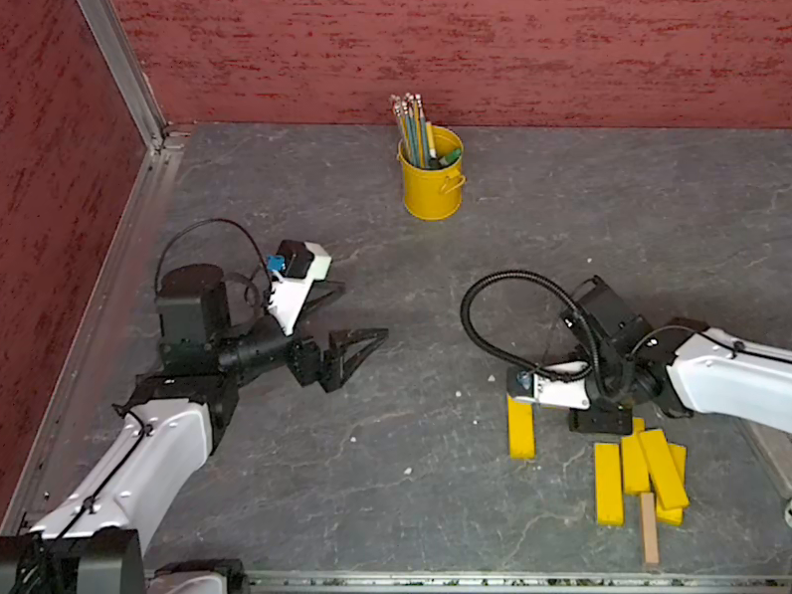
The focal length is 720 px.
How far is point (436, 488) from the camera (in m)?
0.857
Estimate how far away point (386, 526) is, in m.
0.830
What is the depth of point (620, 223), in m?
1.124
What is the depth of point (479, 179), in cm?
117.4
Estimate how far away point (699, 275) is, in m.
1.060
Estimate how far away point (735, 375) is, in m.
0.589
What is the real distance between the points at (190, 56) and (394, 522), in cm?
77.4
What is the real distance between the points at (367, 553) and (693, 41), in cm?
85.0
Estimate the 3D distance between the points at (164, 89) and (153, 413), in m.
0.751
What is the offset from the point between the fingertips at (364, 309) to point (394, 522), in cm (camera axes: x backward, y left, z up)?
-0.6, -3.4, -24.7
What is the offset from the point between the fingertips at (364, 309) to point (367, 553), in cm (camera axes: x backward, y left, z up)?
0.9, -0.5, -27.5
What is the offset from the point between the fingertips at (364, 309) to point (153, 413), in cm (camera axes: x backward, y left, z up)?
23.1, 14.1, -5.0
